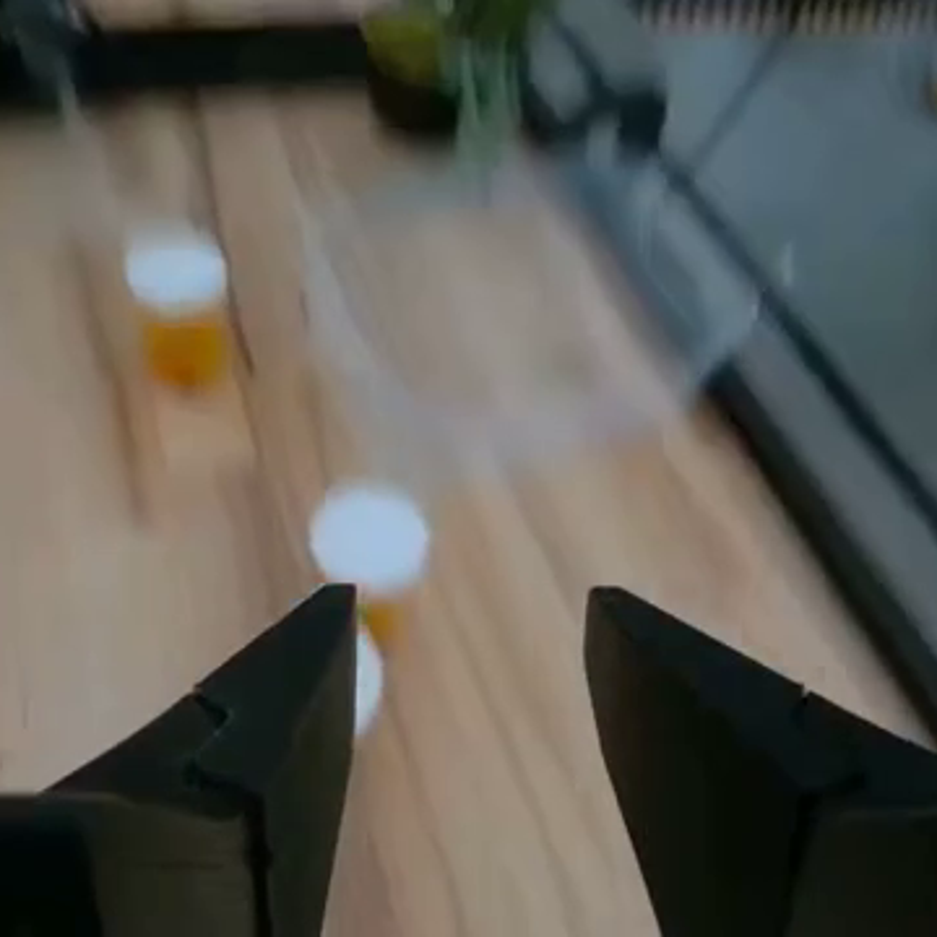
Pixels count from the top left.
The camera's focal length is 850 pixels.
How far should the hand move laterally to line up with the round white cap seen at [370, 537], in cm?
Left by 2.3 cm.
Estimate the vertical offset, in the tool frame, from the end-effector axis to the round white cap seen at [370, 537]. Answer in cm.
Down by 8.0 cm.
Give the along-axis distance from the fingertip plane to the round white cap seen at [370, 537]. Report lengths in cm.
About 19.6 cm.
